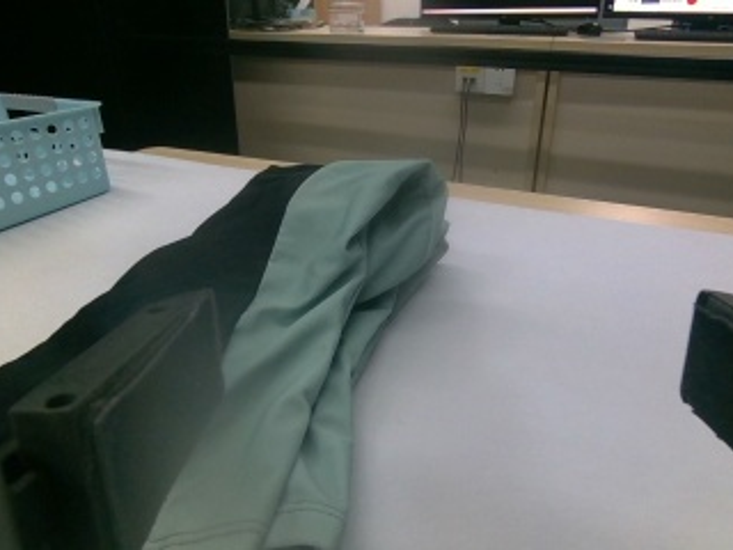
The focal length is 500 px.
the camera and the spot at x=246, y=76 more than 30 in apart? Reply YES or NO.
YES
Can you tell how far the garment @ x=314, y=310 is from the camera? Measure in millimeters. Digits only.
232
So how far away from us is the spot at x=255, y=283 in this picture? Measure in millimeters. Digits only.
254
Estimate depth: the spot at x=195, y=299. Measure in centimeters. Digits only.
8.8
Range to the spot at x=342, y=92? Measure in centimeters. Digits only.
156.9
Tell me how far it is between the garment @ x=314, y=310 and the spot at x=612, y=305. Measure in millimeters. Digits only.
187
